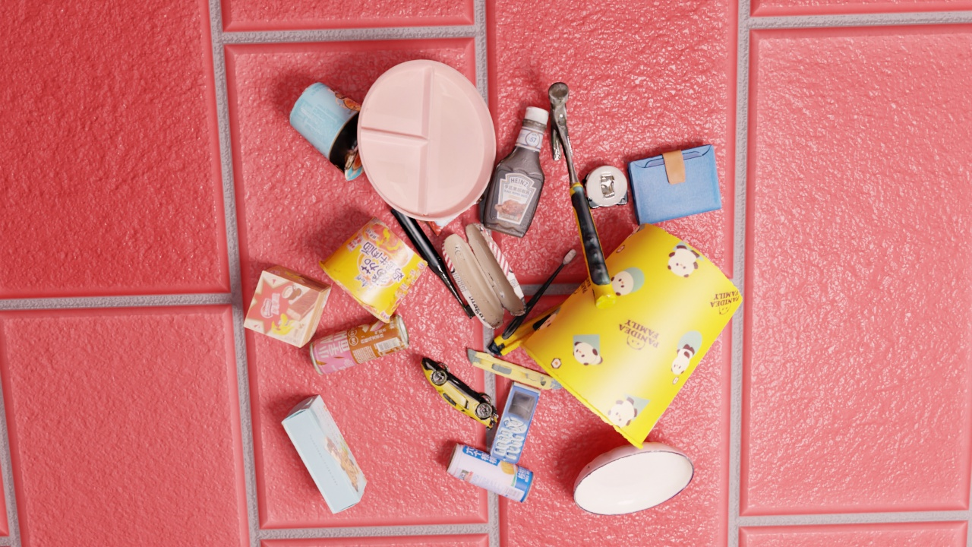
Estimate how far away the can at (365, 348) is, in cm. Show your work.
Edges: (311, 359), (406, 330)
Real size ≈ 15.6 cm
Apparent size = sqrt((406 - 311)^2 + (359 - 330)^2) = 99 px
Focal length ≈ 700 px
Distance = focal length * real size / apparent size = 700 * 15.6 / 99 = 110.3 cm
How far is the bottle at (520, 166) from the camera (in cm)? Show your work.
Edges: (546, 110), (497, 231)
Real size ≈ 20.0 cm
Apparent size = sqrt((546 - 497)^2 + (231 - 110)^2) = 131 px
Distance = focal length * real size / apparent size = 700 * 20.0 / 131 = 106.9 cm
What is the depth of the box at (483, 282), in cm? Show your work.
Edges: (453, 233), (502, 323)
Real size ≈ 15.7 cm
Apparent size = sqrt((502 - 453)^2 + (323 - 233)^2) = 102 px
Distance = focal length * real size / apparent size = 700 * 15.7 / 102 = 107.7 cm
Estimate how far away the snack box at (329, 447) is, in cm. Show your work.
Edges: (298, 403), (354, 505)
Real size ≈ 18.4 cm
Apparent size = sqrt((354 - 298)^2 + (505 - 403)^2) = 116 px
Distance = focal length * real size / apparent size = 700 * 18.4 / 116 = 111.0 cm
